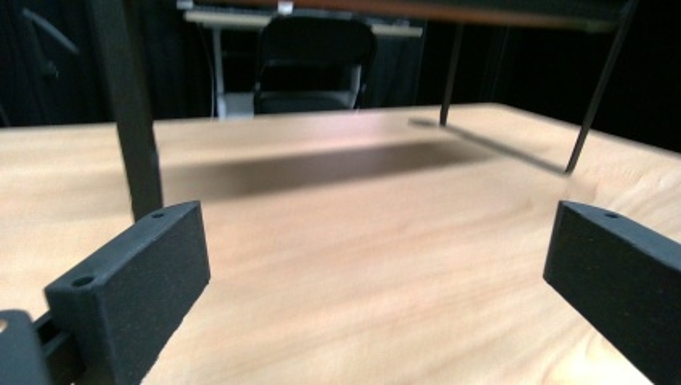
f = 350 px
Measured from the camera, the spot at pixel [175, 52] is 1694 mm away.
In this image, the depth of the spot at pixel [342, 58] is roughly 1159 mm.
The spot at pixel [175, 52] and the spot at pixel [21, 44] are 708 mm apart.
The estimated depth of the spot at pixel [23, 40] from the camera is 1049 mm.
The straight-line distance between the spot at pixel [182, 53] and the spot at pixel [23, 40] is 720 mm.
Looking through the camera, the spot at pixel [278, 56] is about 1079 mm away.
